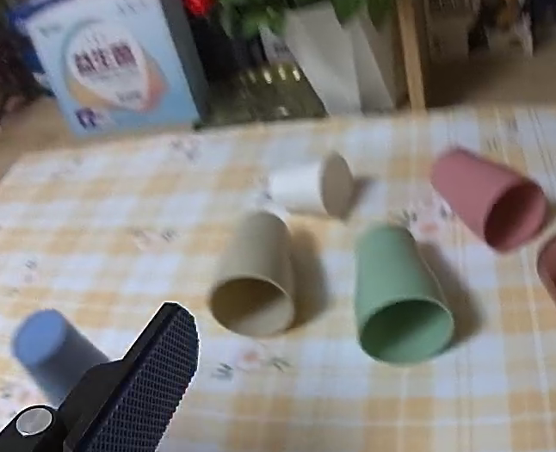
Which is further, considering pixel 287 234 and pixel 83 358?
pixel 287 234

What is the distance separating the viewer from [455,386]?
369 millimetres

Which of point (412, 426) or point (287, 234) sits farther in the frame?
point (287, 234)

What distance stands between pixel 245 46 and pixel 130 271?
51.4 cm

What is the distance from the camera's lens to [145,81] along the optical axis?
2.700ft

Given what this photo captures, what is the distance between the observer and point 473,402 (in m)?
0.35

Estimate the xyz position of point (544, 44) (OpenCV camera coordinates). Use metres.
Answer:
(0.438, -0.302, 0.771)

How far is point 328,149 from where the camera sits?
2.123ft

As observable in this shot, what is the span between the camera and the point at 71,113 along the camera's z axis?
904mm

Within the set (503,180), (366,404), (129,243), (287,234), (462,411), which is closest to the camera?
(462,411)

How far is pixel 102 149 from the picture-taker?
2.652 ft

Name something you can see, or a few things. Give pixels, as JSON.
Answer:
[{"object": "green cup", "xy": [400, 305]}]

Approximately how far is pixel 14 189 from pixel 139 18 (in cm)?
33.6

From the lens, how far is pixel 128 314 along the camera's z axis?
0.52 meters

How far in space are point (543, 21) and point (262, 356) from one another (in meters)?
0.71

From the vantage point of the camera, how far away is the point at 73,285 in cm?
57.4

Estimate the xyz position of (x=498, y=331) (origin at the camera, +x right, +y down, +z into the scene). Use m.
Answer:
(0.171, 0.087, 0.392)

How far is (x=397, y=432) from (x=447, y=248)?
0.19 m
